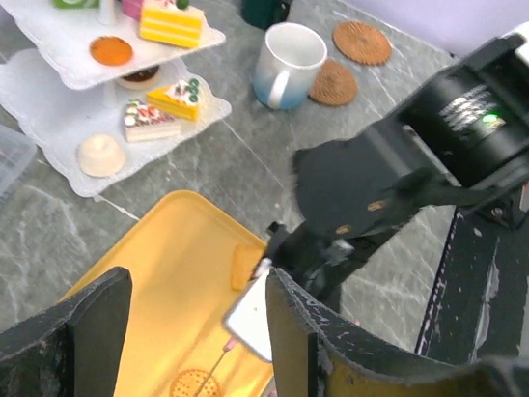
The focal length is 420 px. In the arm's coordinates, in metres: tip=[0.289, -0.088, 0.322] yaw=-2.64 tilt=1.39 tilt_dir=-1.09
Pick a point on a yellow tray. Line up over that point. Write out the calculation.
Yellow tray: at (176, 248)
Spot straight below the gripper: (165, 391)
Error right in the picture: about 0.002 m
Error up in the picture: about 0.158 m
Picture right, in the arm's axes = (cos(yaw), sin(yaw)) = (cos(-2.64), sin(-2.64)) = (-0.877, -0.481)
Picture up, in the arm's axes = (-sin(yaw), cos(yaw)) = (0.481, -0.877)
Move = error right * picture right + error up * picture up = 0.002 * (-0.877, -0.481) + 0.158 * (0.481, -0.877) = (0.074, -0.140) m
Target = tip + move = (0.289, -0.088) + (0.074, -0.140) = (0.363, -0.228) m
Distance to move = sqrt(0.074^2 + (-0.140)^2) = 0.158 m
Lined up already (within 0.02 m)? 0.158 >= 0.02, so no
